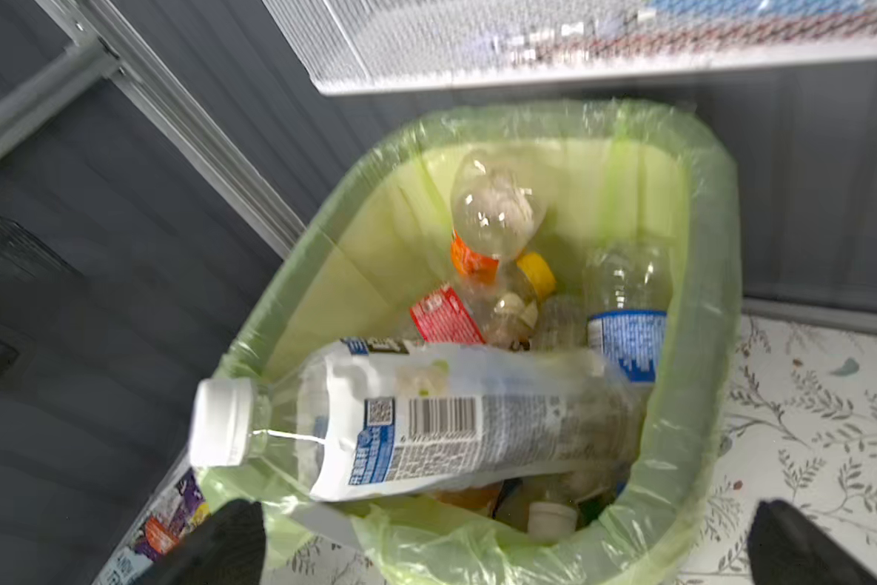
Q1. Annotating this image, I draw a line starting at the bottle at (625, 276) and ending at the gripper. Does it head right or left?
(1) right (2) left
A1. (2)

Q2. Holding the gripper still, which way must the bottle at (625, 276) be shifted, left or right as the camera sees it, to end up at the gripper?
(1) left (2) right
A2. (1)

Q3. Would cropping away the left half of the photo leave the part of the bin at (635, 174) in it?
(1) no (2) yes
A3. (2)

